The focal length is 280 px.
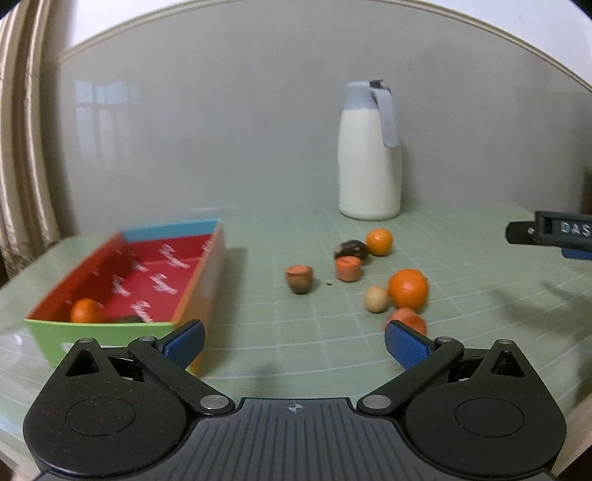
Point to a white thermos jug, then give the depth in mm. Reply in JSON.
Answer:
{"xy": [370, 155], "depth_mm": 448}

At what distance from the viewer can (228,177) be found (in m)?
0.577

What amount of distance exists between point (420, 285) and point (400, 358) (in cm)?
13.3

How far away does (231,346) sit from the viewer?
0.224 m

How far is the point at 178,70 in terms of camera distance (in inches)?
18.56

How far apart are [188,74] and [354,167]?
1.361 feet

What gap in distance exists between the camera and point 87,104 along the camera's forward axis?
1.547 feet

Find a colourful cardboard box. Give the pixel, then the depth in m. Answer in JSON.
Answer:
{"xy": [200, 274], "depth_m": 0.229}

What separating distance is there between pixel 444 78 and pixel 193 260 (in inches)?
26.68

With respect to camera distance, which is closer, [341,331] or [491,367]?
[491,367]

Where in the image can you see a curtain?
(22,148)

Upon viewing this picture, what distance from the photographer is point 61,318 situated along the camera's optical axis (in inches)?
7.90

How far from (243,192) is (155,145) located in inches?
9.38

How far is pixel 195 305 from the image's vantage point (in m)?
0.207

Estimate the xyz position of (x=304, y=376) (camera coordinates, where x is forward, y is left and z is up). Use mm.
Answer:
(190, -7, -88)

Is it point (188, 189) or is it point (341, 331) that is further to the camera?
point (188, 189)

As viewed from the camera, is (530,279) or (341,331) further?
(530,279)

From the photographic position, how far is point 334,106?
52.6 cm

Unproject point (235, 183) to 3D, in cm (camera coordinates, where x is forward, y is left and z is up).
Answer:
(58.3, 13.0, 15.9)

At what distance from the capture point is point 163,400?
5.7cm

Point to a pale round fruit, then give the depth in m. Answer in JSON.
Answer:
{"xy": [376, 299], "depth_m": 0.244}

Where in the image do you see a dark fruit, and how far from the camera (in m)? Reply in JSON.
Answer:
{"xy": [350, 249], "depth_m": 0.324}
